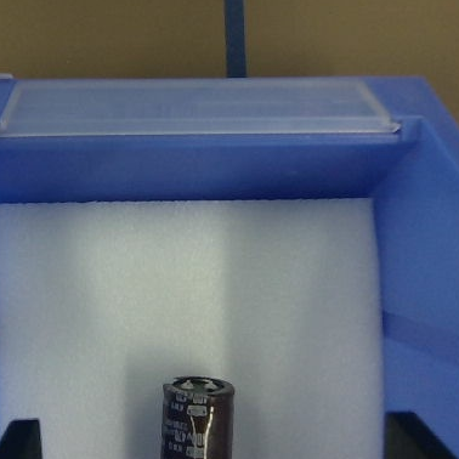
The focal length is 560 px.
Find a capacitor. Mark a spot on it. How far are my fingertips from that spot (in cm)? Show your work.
Where the fingertips would meet: at (209, 427), depth ≈ 16.0 cm
Capacitor: at (197, 417), depth ≈ 22.4 cm
Forward = object depth - fingertip depth = 22.4 - 16.0 = 6.4 cm
Right of the fingertips ≈ 0.0 cm
Down from the fingertips ≈ 2.0 cm
Total distance = √(forward² + right² + down²) = √(6.4² + 0.0² + 2.0²) = 6.7 cm
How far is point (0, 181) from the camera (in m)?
0.232
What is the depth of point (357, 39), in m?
0.276
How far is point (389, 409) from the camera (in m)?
0.260
